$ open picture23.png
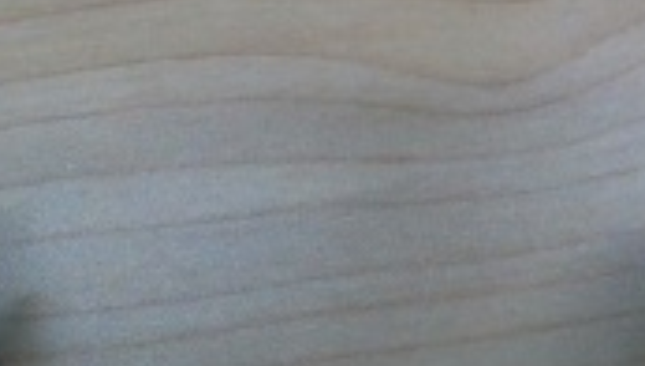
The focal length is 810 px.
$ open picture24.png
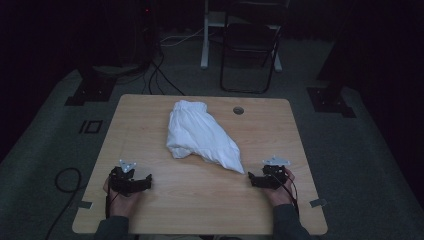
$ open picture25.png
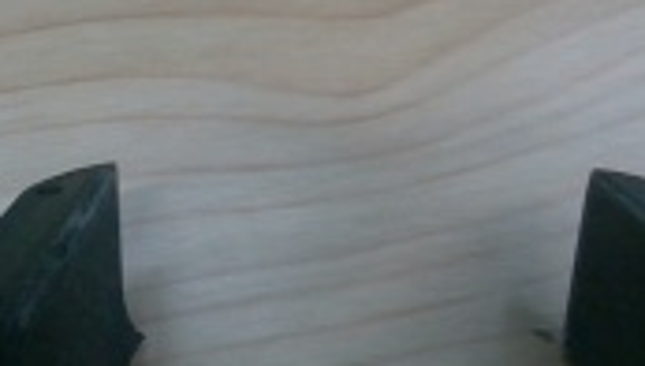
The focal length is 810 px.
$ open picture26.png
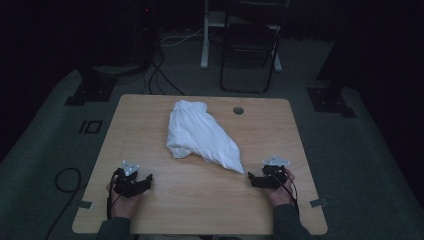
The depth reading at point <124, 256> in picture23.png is 0.106 meters.
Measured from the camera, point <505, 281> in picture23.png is 0.108 meters away.
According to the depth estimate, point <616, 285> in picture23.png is 0.109 meters from the camera.
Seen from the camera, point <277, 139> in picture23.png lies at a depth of 0.115 meters.
